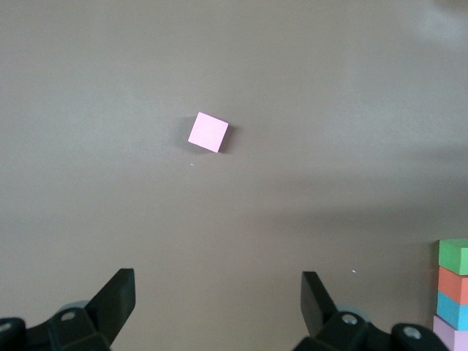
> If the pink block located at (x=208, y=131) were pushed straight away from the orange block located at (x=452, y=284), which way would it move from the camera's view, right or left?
Left
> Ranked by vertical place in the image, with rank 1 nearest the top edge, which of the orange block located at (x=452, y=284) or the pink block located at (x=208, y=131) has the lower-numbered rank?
The pink block
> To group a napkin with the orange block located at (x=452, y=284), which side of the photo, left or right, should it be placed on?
Right
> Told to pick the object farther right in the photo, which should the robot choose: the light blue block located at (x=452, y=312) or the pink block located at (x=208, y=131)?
The light blue block
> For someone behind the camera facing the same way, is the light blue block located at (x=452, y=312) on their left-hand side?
No
